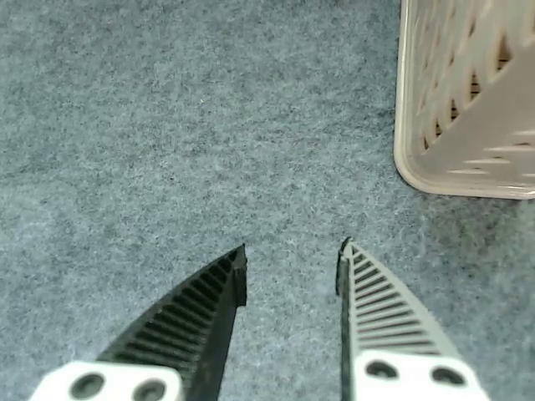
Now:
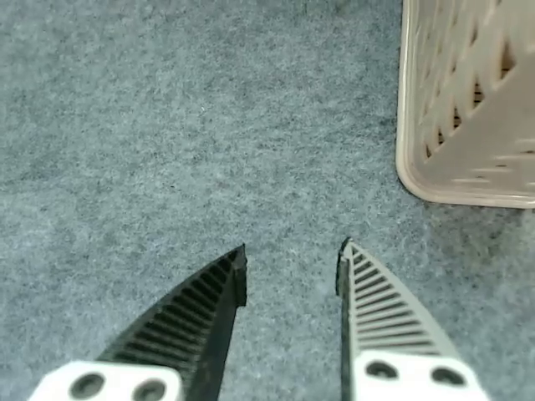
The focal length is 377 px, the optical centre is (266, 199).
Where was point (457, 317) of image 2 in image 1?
[453, 306]
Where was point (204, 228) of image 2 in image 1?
[203, 220]
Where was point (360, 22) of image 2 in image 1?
[359, 13]
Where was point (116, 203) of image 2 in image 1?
[116, 195]
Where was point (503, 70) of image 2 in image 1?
[500, 63]
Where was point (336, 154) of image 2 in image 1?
[335, 145]
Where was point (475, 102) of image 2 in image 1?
[472, 94]
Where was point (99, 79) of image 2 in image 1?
[97, 71]
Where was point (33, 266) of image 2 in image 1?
[34, 258]
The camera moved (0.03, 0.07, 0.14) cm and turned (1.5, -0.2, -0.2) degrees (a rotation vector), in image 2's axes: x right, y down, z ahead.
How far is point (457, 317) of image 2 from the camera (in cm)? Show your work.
Match in image 1: (453, 306)
Lens distortion: small
Corrected for the turn = (453, 306) rotated by (-1.5, 0.2, 0.2) degrees = (456, 318)
Parallax in x = 456 - 457 = -1 px, too small to triangulate
Depth ≈ 16.4 cm
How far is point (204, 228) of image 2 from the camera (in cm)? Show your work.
Match in image 1: (203, 220)
Lens distortion: small
Corrected for the turn = (203, 220) rotated by (-1.5, 0.2, 0.2) degrees = (204, 230)
Parallax in y = 230 - 228 = 2 px, too small to triangulate
Depth ≈ 18.4 cm
